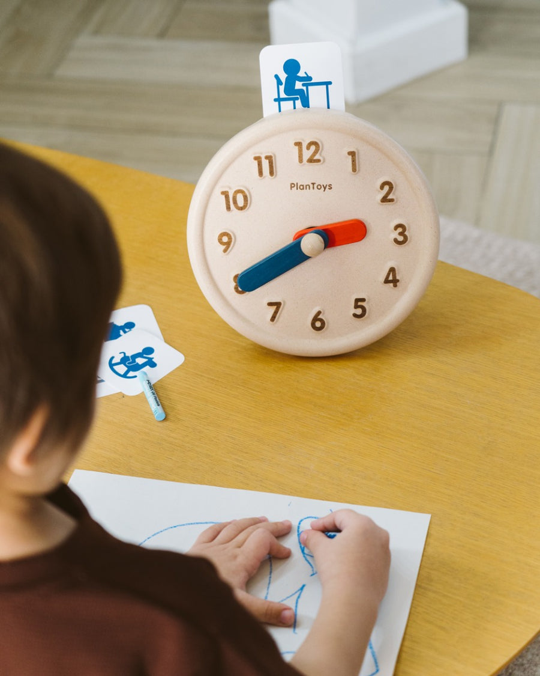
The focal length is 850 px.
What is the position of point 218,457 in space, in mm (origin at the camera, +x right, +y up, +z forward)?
(-49, -115, 819)

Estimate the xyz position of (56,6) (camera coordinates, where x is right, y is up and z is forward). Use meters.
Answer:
(-0.78, 1.21, 3.10)

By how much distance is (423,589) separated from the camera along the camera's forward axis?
693 mm

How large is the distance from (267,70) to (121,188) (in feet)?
1.33

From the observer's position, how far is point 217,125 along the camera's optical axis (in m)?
2.49

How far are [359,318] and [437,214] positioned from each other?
136mm

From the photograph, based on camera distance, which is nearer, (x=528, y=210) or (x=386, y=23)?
(x=528, y=210)

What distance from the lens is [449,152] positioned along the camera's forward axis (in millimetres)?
2307

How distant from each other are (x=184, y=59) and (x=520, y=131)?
3.67 feet

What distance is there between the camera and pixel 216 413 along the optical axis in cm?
87

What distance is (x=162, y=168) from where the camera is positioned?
7.68ft

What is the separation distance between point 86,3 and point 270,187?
2583 mm

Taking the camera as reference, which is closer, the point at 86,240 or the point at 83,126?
the point at 86,240

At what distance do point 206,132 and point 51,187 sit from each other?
2.11m

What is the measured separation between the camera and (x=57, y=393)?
0.44 metres

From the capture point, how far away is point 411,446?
0.81 m

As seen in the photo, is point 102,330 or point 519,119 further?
point 519,119

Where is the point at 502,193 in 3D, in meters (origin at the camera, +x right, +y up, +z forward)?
(0.59, 0.37, 2.16)

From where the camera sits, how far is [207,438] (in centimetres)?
84

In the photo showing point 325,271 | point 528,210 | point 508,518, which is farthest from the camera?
point 528,210

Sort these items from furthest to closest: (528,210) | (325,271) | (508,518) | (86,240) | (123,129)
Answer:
1. (123,129)
2. (528,210)
3. (325,271)
4. (508,518)
5. (86,240)

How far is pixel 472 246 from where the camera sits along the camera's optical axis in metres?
1.96

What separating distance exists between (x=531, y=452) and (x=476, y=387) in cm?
10
